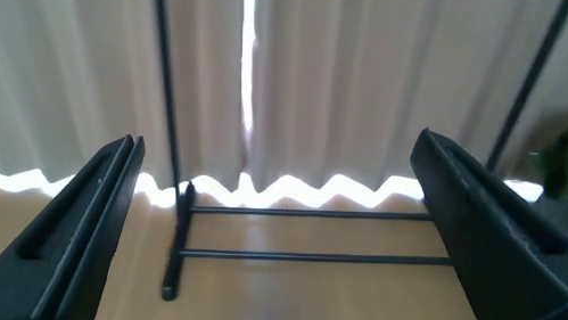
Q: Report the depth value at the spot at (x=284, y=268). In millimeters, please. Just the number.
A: 942
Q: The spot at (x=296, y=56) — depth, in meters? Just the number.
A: 0.936
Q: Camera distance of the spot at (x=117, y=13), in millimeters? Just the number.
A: 844
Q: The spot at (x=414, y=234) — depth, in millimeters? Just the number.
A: 1070
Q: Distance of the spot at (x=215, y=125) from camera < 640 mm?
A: No
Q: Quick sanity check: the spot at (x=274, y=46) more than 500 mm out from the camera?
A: Yes
